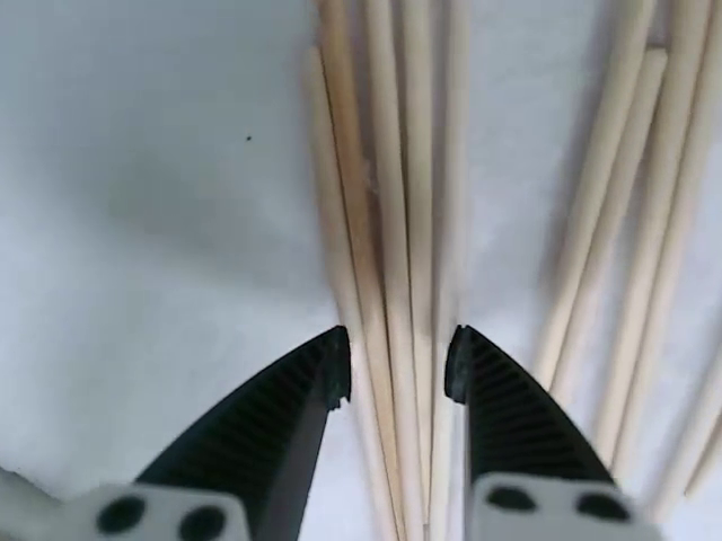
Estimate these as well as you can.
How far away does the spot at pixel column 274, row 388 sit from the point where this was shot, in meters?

Looks like 0.108 meters.

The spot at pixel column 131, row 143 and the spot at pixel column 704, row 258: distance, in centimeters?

About 15.2 centimeters, straight-line.

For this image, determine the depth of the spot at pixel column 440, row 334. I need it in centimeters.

Somewhere near 14.6 centimeters.

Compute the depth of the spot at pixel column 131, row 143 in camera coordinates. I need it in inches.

Around 4.9 inches.

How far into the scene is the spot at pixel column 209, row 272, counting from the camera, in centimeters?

13.9 centimeters or so.

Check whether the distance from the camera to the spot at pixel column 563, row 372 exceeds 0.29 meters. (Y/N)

N

